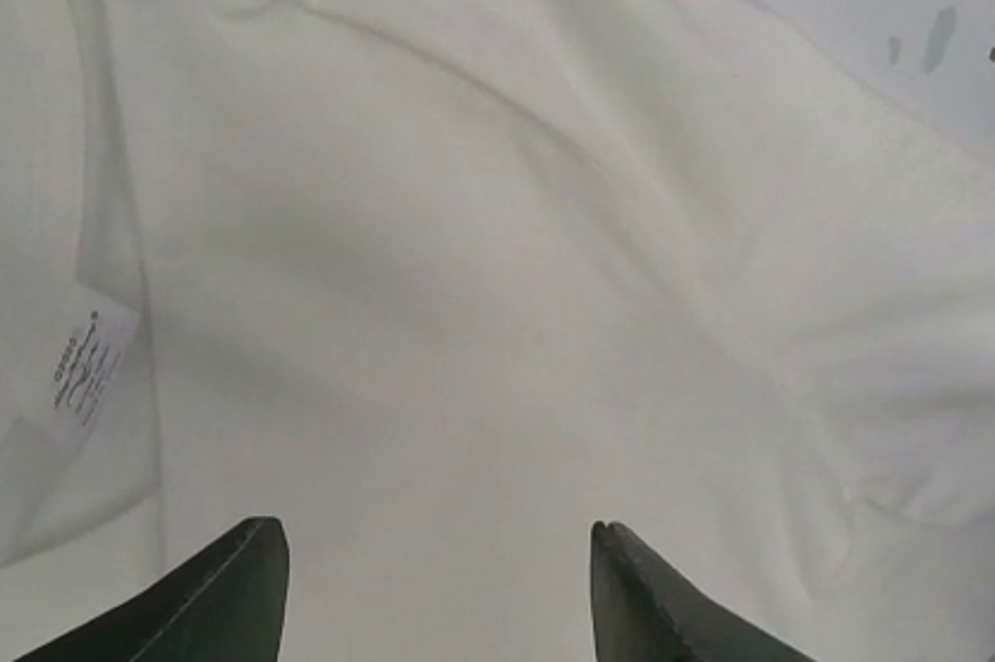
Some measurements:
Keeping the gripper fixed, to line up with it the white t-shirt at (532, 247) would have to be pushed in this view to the left.
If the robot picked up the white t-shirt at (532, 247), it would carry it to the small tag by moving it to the left in the frame.
